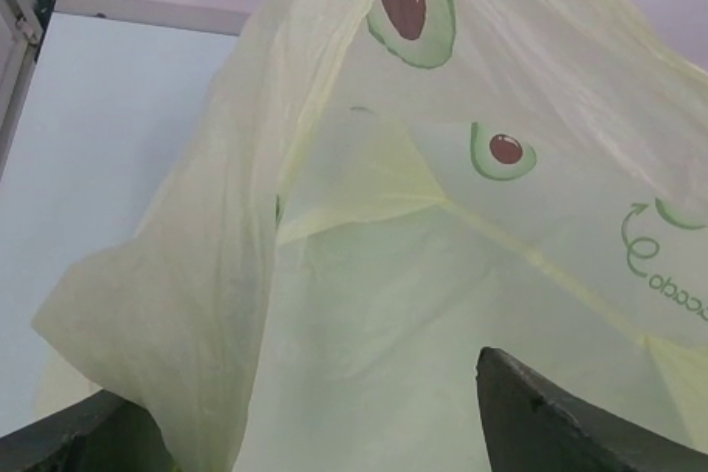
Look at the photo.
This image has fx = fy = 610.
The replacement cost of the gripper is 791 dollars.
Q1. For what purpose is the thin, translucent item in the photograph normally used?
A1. It is normally used for holding or carrying items.

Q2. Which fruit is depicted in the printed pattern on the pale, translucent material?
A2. Halved avocados

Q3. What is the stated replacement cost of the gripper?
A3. The stated replacement cost of the gripper is 791 dollars.

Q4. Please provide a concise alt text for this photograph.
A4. A thin, pale, translucent bag with printed designs lies in front of dark gripper fingers.

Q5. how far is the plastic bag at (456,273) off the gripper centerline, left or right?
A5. Right 8 centimeters.

